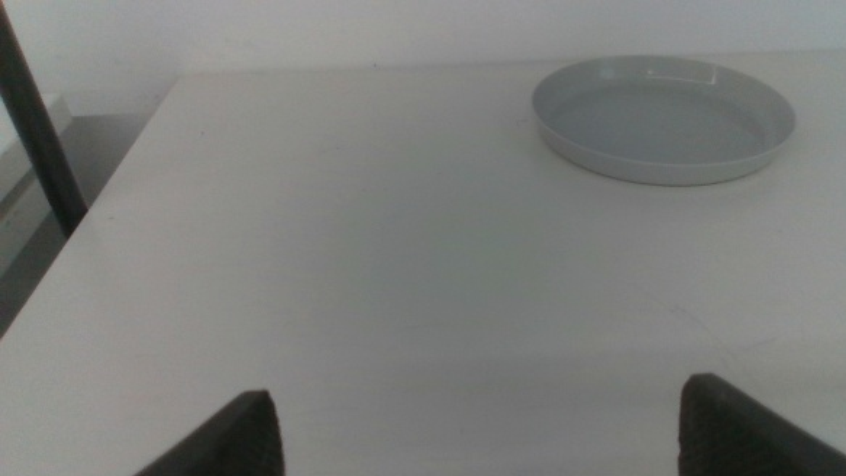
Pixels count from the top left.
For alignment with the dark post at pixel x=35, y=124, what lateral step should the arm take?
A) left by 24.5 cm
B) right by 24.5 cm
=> A
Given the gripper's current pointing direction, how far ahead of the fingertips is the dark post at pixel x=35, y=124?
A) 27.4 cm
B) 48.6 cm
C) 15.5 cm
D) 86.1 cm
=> A
